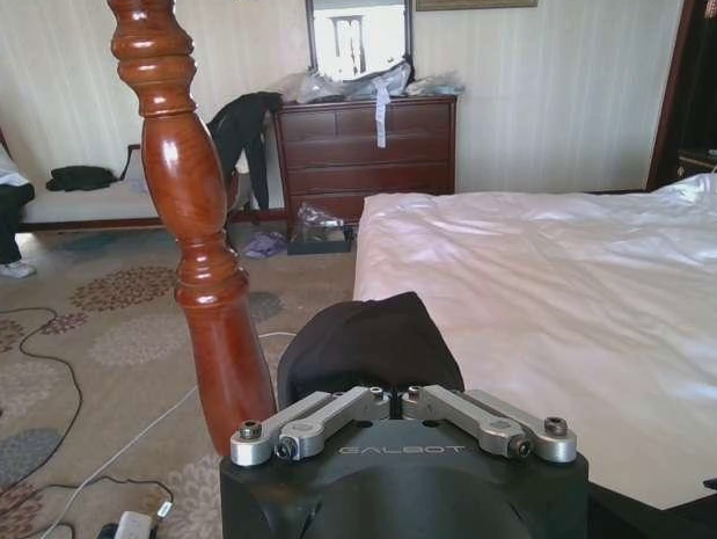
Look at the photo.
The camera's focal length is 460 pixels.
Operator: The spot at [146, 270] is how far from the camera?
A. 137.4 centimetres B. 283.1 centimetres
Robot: B
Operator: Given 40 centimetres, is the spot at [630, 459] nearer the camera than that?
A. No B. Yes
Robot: A
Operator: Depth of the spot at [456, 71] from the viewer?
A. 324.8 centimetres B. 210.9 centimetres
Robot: A
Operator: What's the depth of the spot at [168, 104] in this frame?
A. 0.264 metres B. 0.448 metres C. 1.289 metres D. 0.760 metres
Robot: B
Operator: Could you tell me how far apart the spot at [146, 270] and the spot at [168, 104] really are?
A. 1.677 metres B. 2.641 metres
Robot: B
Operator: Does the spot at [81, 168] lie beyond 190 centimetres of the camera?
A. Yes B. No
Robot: A
